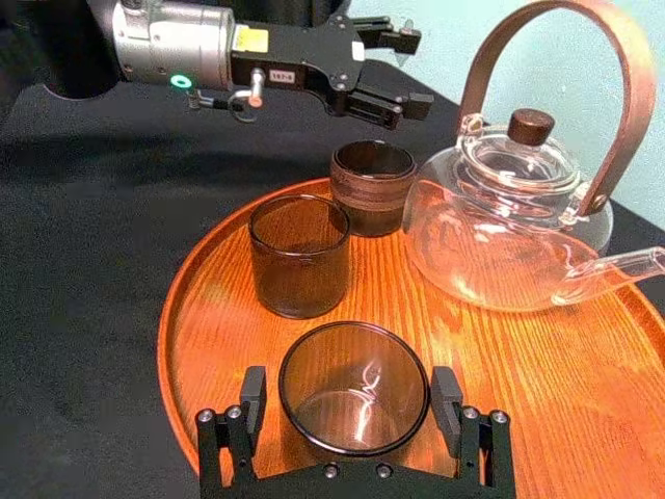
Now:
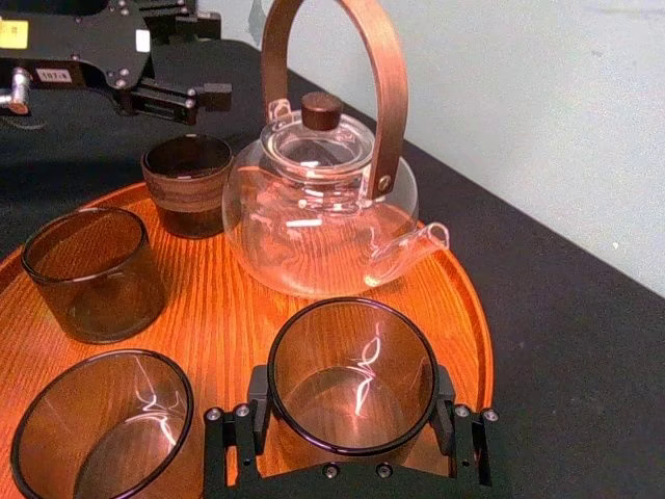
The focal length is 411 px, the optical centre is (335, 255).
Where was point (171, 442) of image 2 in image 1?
[362, 421]
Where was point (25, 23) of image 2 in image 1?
[265, 31]
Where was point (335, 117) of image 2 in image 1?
[544, 134]
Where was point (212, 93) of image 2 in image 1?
[416, 101]
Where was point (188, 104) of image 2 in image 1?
[396, 110]
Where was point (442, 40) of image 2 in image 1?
hidden
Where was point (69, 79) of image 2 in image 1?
[292, 80]
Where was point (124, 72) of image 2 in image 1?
[343, 77]
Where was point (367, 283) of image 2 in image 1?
[552, 300]
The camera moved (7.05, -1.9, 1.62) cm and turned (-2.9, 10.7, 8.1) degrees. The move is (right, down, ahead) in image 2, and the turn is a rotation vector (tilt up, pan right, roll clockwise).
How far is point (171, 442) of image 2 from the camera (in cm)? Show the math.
In image 1: (362, 421)
Lens distortion: small
Corrected for the turn = (362, 421) rotated by (2.9, -10.7, -8.1) degrees = (307, 397)
Shift in x = 307 − 171 = 136 px
Pixels from centre = 307 − 335 = -28 px
Depth = (focal length × move right − pixels from centre × move ahead) / shift = (411 × 7.05 − (-28) × 1.62) / 136 = (2897.55 − (-45.36)) / 136 = 2942.91 / 136 = 21.6 cm
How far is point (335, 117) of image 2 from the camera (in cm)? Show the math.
In image 1: (544, 134)
Lens distortion: small
Corrected for the turn = (544, 134) rotated by (2.9, -10.7, -8.1) degrees = (439, 99)
Shift in x = 439 − 335 = 104 px
Pixels from centre = 439 − 335 = 104 px
Depth = (focal length × move right − pixels from centre × move ahead) / shift = (411 × 7.05 − 104 × 1.62) / 104 = (2897.55 − 168.48) / 104 = 2729.07 / 104 = 26.2 cm
